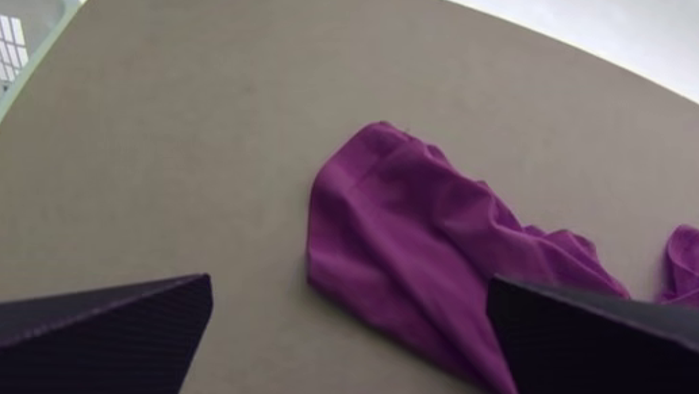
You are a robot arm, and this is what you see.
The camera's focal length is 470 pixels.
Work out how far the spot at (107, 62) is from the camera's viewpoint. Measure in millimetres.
331 millimetres

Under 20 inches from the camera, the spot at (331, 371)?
yes

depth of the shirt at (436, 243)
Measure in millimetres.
300 millimetres

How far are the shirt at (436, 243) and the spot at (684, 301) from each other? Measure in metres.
0.232 metres

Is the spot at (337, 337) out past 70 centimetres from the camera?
no

